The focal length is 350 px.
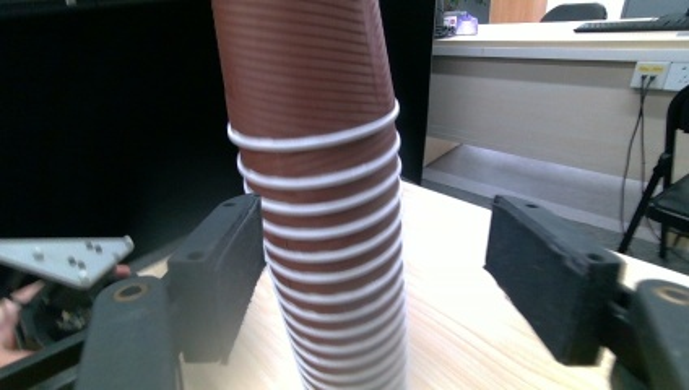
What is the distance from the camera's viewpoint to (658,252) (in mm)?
1406

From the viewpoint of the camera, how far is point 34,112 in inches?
40.32

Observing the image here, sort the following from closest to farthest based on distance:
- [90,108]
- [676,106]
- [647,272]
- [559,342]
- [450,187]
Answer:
1. [559,342]
2. [647,272]
3. [676,106]
4. [90,108]
5. [450,187]

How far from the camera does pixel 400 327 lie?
9.22 inches

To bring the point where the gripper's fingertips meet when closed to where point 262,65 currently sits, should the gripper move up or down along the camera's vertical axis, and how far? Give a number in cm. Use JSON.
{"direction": "up", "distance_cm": 6.0}

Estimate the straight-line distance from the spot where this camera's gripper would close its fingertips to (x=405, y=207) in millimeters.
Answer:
511

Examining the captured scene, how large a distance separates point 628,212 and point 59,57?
6.979ft

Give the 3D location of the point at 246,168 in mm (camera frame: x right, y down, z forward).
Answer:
(-48, -13, 173)

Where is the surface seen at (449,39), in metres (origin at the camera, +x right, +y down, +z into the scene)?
(0.497, -0.730, 1.659)

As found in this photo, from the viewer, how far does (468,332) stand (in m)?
0.38

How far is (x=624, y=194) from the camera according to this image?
1.47 metres

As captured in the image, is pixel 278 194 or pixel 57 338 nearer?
pixel 278 194

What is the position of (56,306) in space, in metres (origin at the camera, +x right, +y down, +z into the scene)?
(-0.217, 0.084, 0.265)

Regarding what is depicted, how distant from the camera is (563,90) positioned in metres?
1.41

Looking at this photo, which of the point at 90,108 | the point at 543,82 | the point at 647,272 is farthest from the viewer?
the point at 543,82

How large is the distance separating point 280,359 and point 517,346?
249 mm

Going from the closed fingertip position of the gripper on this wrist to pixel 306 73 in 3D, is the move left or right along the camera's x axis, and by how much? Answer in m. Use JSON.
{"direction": "left", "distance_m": 0.024}

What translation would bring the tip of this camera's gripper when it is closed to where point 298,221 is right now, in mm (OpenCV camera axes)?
(-31, 7, 59)

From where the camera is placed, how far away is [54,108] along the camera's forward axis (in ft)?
3.44

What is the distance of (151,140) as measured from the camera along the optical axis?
1.26 meters

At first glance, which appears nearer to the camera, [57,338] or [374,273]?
[374,273]

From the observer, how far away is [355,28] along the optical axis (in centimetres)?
14.6

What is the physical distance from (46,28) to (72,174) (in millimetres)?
431

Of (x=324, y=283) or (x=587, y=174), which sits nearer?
(x=324, y=283)

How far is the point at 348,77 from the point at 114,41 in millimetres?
1262

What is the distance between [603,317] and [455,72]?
1.82 meters

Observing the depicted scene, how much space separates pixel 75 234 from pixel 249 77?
1.38m
